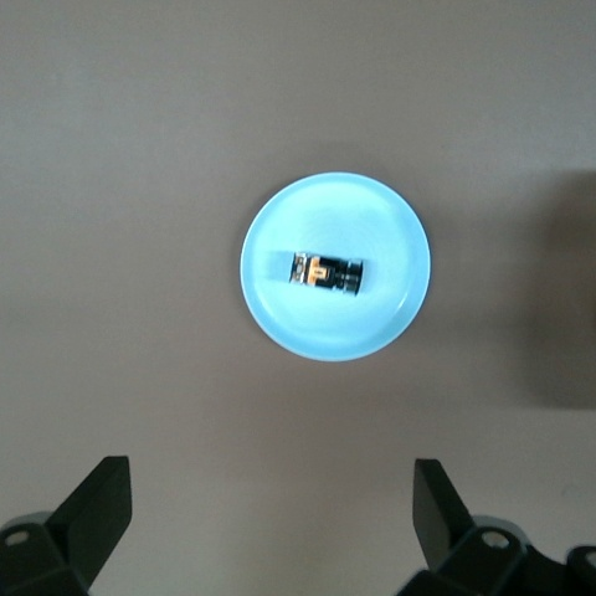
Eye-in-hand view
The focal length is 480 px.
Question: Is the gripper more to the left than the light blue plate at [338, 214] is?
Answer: yes

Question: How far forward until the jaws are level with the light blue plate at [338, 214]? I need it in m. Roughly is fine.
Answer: 0.32

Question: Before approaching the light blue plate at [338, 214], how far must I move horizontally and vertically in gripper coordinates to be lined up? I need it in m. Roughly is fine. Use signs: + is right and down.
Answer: (0.05, -0.12)

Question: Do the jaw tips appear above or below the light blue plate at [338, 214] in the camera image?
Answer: below

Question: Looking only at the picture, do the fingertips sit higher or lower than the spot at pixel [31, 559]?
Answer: higher

